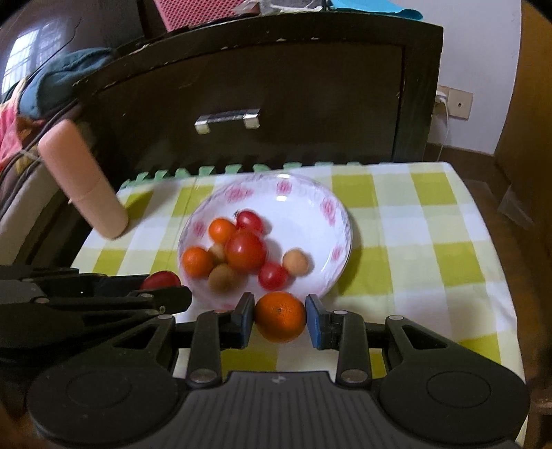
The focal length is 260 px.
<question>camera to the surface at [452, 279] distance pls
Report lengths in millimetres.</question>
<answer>About 226 mm</answer>
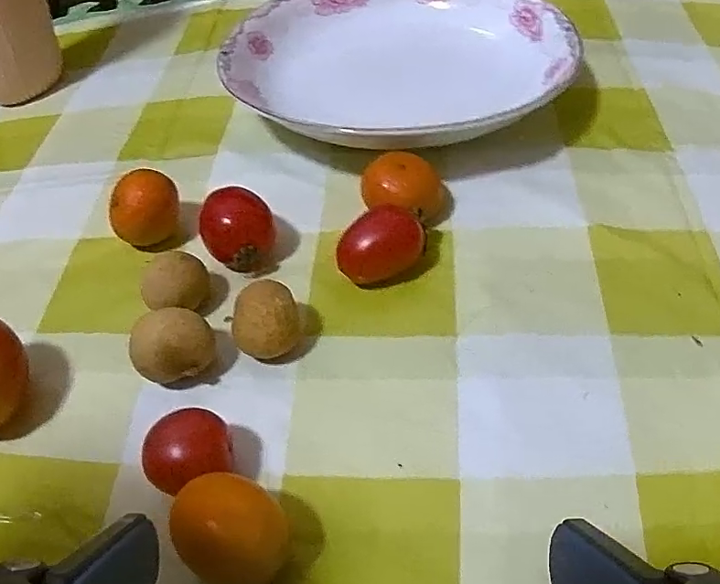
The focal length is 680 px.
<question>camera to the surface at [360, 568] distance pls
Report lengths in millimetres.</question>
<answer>About 188 mm</answer>
